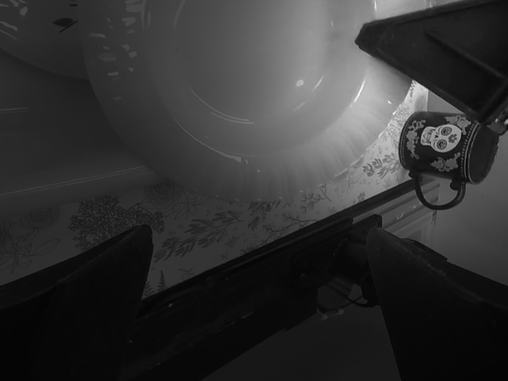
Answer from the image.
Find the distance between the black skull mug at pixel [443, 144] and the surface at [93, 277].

Around 55 cm.

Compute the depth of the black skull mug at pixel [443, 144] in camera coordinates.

Around 53 cm.

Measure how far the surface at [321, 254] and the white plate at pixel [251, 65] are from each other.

Around 36 cm.

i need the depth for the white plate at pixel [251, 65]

Around 21 cm.

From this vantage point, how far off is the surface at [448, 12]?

Around 19 cm.

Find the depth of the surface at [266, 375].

Around 52 cm.

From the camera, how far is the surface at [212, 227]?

Around 40 cm.

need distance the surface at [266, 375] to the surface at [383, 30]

Around 47 cm.

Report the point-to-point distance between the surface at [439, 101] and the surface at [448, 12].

Around 49 cm.

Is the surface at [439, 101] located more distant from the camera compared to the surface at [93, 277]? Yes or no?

Yes.

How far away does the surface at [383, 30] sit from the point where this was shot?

Around 20 cm.

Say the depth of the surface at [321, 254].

Around 52 cm.

